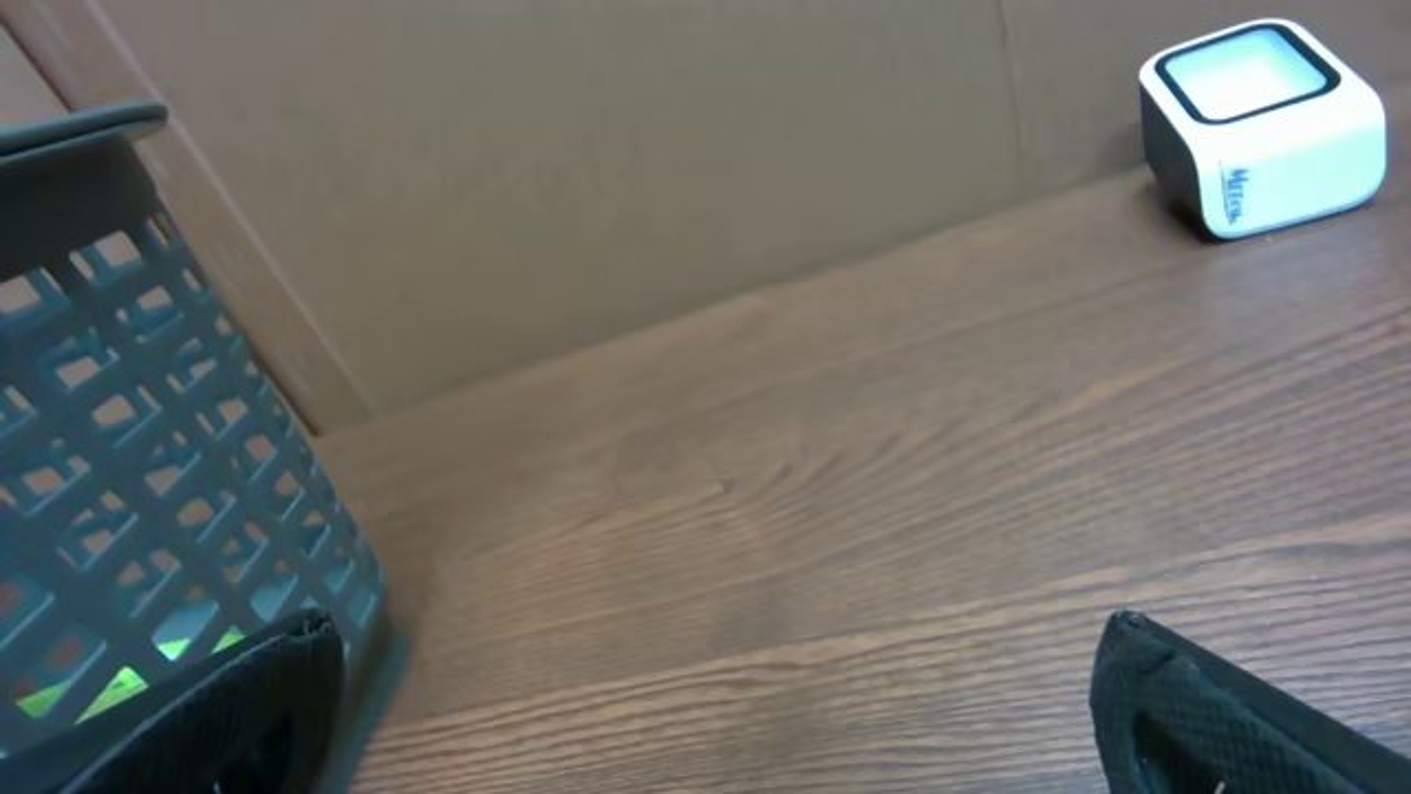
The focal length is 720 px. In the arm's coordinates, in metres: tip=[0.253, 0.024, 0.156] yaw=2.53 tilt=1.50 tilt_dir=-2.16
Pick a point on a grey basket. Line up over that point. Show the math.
Grey basket: pixel (179, 530)
Where the gripper would land: below the picture
Error right in the picture ≈ -0.220 m
Error up in the picture ≈ 0.139 m
Picture right, in the arm's axes = (cos(yaw), sin(yaw)) = (cos(2.53), sin(2.53)) = (-0.819, 0.574)
Picture up, in the arm's axes = (-sin(yaw), cos(yaw)) = (-0.574, -0.819)
Move = error right × picture right + error up × picture up = -0.220 × (-0.819, 0.574) + 0.139 × (-0.574, -0.819) = (0.100, -0.240) m
New position = tip + move = (0.253, 0.024) + (0.100, -0.240) = (0.353, -0.216) m
Distance to move = √(0.100² + (-0.240)²) = 0.260 m
Lined up before the move (within 0.02 m)? 0.260 ≥ 0.02, so no
